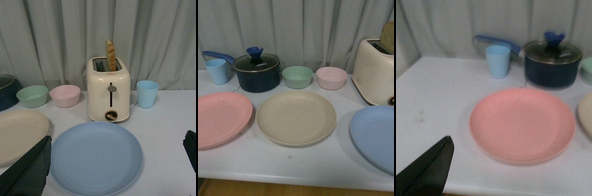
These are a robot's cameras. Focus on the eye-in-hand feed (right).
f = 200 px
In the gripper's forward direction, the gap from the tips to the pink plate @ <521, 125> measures 0.286 metres.
